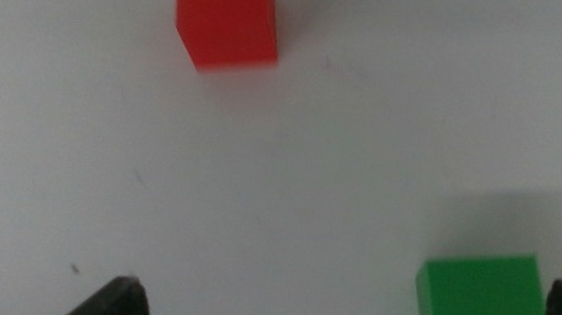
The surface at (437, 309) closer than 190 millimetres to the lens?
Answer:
no
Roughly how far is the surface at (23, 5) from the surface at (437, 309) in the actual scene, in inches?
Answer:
12.3 inches
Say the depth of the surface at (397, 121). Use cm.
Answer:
36.5 centimetres
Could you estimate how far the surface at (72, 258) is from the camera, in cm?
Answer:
35.3 centimetres
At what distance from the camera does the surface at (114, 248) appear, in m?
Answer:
0.353 metres
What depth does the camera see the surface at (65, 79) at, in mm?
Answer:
394 millimetres
